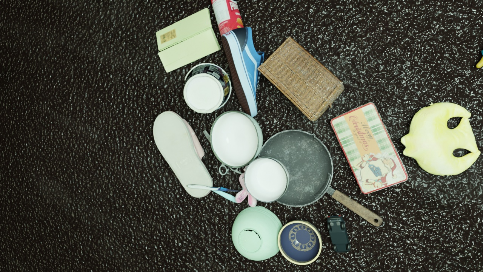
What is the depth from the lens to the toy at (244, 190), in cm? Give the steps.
Opposite edges: (241, 173), (255, 206)
Actual size parallel to the image plane ≈ 9.8 cm
Size in pixels = √((255 - 241)² + (206 - 173)²) = 36 px
Focal length ≈ 350 px
Distance = focal length × actual size / size in pixels = 350 × 9.8 / 36 = 95.3 cm
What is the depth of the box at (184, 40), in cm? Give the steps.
Opposite edges: (158, 54), (213, 29)
Actual size parallel to the image plane ≈ 17.8 cm
Size in pixels = √((213 - 158)² + (54 - 29)²) = 60 px
Distance = focal length × actual size / size in pixels = 350 × 17.8 / 60 = 103.8 cm
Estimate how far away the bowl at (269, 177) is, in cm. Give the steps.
Opposite edges: (266, 157), (266, 202)
Actual size parallel to the image plane ≈ 11.6 cm
Size in pixels = 202 - 157 = 45 px
Distance = focal length × actual size / size in pixels = 350 × 11.6 / 45 = 90.2 cm
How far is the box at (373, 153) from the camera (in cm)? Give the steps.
Opposite edges: (351, 109), (386, 187)
Actual size parallel to the image plane ≈ 20.8 cm
Size in pixels = √((386 - 351)² + (187 - 109)²) = 85 px
Distance = focal length × actual size / size in pixels = 350 × 20.8 / 85 = 85.6 cm
